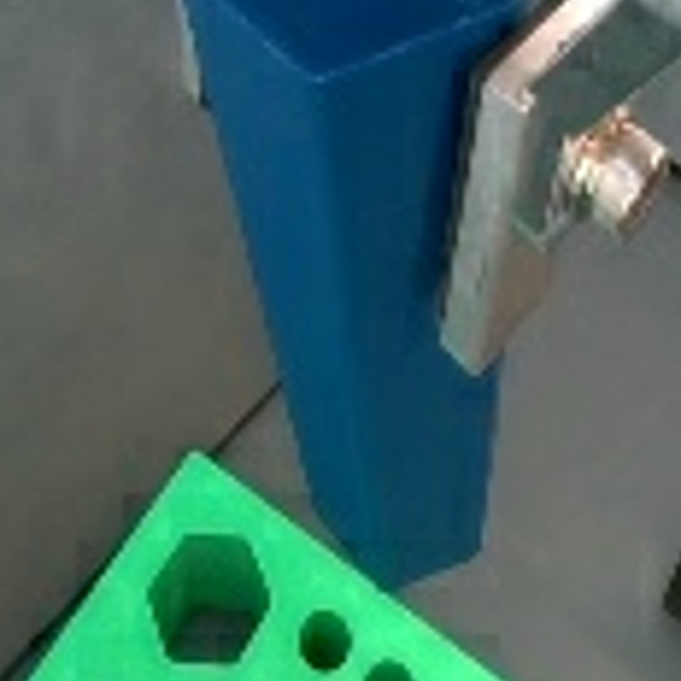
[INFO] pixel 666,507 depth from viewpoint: 49 cm
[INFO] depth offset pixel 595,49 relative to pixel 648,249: -47 cm
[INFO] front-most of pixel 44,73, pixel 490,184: pixel 490,184
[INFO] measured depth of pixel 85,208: 45 cm
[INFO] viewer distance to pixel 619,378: 53 cm
